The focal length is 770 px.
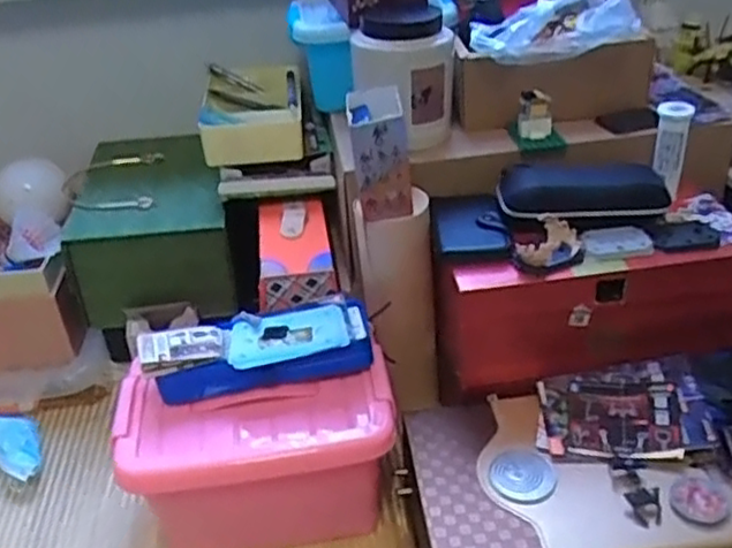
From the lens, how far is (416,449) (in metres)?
0.723

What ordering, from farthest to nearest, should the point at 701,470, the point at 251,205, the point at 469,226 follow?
the point at 251,205, the point at 469,226, the point at 701,470

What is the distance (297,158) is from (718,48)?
0.561m

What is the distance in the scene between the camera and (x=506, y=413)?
752 mm

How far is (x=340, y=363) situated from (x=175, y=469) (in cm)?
17.9

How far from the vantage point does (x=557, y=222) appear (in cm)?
74.0

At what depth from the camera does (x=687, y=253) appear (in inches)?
28.09

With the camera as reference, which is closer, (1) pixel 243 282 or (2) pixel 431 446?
(2) pixel 431 446

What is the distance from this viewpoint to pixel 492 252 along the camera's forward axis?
73.4 cm

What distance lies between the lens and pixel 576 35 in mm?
790

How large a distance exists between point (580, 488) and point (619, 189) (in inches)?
11.13

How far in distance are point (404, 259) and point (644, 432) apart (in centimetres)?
27.6

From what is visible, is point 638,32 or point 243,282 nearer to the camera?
point 638,32

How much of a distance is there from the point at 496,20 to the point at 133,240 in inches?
18.86

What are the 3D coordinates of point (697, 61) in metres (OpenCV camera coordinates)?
(0.443, -0.284, 1.021)

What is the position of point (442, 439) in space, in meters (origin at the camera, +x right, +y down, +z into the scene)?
(0.073, 0.158, 0.732)

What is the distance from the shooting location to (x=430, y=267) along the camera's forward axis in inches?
30.25

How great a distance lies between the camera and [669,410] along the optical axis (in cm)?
70.5

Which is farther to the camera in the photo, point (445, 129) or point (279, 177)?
point (279, 177)

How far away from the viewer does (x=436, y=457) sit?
2.338ft

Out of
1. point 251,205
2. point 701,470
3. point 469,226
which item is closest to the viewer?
point 701,470

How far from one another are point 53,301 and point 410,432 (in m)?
0.475

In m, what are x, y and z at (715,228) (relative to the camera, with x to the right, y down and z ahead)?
(0.339, -0.044, 0.742)
